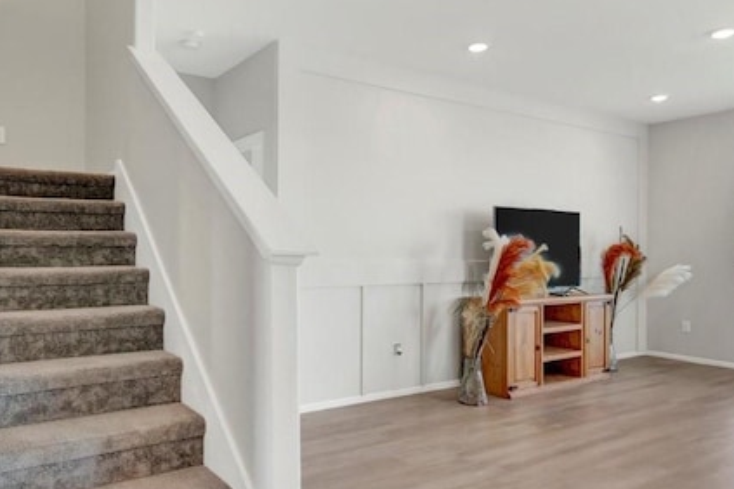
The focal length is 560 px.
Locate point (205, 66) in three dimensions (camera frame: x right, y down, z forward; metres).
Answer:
(-1.38, -1.50, 4.64)

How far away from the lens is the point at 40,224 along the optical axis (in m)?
2.76

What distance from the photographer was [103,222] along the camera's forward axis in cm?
296

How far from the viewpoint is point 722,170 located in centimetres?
634

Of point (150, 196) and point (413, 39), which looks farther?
point (413, 39)

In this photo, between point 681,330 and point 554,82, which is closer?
point 554,82

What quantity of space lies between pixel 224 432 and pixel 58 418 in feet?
2.08

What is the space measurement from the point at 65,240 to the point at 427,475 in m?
2.24

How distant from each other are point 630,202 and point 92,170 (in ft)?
19.2

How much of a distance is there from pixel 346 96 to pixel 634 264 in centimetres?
379

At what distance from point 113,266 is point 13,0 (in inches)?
96.4

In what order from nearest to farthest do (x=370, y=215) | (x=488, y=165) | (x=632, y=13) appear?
1. (x=632, y=13)
2. (x=370, y=215)
3. (x=488, y=165)

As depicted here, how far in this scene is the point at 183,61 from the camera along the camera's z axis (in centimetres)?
450

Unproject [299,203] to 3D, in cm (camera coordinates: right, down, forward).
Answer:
(-52, -30, 414)

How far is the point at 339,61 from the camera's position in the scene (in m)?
4.39

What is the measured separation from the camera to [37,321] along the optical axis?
2.10 m

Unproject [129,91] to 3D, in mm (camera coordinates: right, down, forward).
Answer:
(-1359, -874, 3079)

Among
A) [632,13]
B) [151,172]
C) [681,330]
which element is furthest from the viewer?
[681,330]

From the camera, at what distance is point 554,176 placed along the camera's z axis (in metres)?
5.99

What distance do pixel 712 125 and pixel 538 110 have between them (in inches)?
83.0

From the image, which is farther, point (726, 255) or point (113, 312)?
point (726, 255)

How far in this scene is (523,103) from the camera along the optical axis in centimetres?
569

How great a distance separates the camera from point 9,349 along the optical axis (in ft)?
6.70
